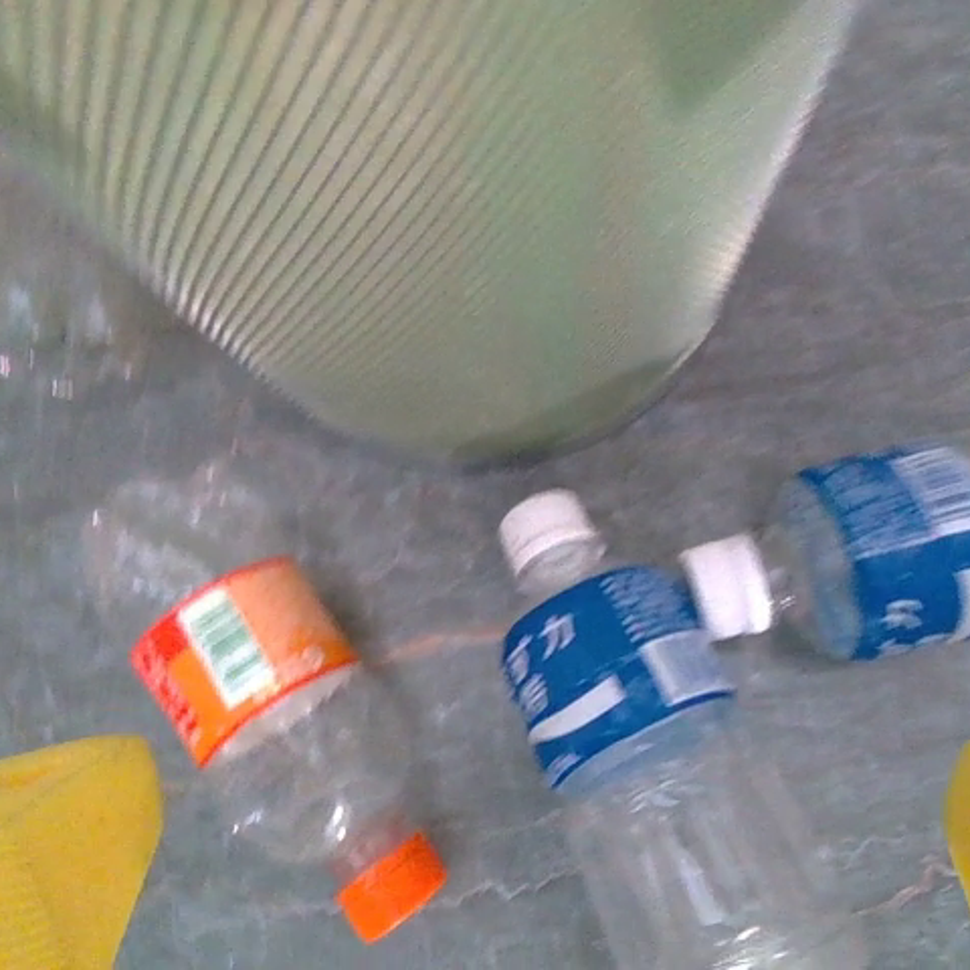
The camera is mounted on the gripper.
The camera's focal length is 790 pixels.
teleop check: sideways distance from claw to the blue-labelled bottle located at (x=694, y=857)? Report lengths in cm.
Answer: 3.6 cm right
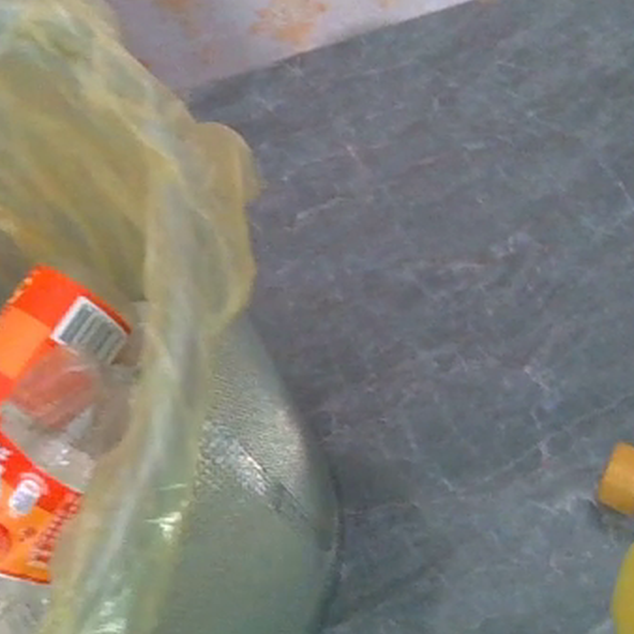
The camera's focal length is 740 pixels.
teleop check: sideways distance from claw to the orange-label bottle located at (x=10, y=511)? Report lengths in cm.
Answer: 9.1 cm left
